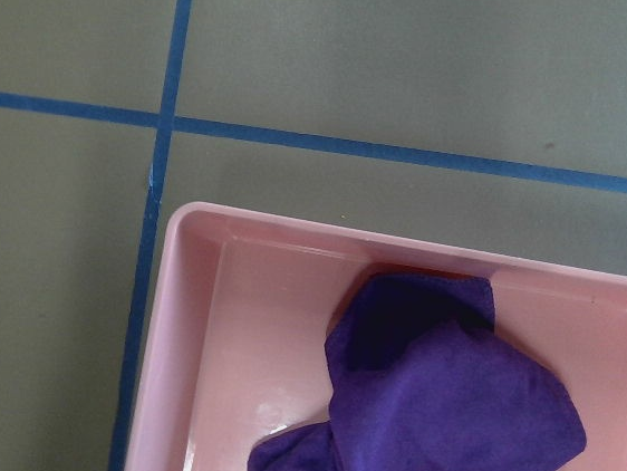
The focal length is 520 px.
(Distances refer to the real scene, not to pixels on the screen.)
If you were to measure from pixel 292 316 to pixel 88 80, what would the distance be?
0.213 m

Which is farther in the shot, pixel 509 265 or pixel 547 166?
pixel 547 166

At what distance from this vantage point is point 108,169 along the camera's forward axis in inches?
13.78

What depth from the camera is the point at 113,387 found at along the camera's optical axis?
34.2cm

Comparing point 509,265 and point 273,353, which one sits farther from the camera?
point 273,353

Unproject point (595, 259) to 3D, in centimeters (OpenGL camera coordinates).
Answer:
(19.3, -1.6, -35.5)

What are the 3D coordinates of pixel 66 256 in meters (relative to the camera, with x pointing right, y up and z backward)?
(-0.167, -0.014, -0.346)

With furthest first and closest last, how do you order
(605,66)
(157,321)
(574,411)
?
1. (605,66)
2. (574,411)
3. (157,321)

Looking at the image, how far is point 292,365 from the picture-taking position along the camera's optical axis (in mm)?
341

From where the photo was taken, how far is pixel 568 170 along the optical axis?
14.06 inches

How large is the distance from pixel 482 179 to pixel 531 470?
185 millimetres

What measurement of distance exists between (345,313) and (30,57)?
276 millimetres

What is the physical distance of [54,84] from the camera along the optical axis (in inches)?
13.87

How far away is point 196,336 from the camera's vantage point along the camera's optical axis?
0.317 m

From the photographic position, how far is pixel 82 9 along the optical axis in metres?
0.355

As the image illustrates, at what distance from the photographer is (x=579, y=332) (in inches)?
13.51

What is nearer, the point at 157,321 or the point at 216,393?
the point at 157,321

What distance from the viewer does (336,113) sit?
1.167 ft

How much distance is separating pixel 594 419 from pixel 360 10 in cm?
31.6

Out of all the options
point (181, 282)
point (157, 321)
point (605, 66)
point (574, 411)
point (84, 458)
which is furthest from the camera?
point (605, 66)

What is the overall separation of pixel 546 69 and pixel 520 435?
24.3 centimetres

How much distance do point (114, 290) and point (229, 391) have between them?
0.337 ft

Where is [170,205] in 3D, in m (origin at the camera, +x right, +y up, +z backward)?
(-0.097, 0.020, -0.350)
